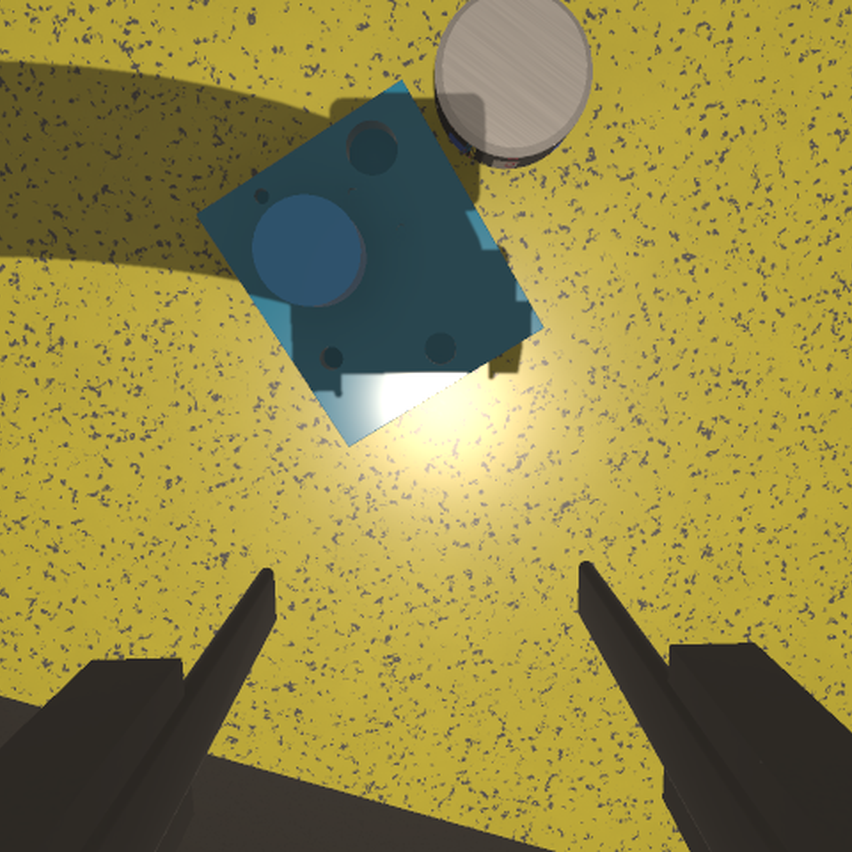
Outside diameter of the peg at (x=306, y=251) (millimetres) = 54
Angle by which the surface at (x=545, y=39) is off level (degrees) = 0
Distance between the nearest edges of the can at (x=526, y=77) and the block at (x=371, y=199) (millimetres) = 12
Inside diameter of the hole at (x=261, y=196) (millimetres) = 8
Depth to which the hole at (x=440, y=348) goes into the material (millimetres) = 8
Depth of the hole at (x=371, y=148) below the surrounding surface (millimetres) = 14
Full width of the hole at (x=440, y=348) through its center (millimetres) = 18
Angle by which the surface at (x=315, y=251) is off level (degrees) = 0
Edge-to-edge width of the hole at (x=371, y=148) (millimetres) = 28
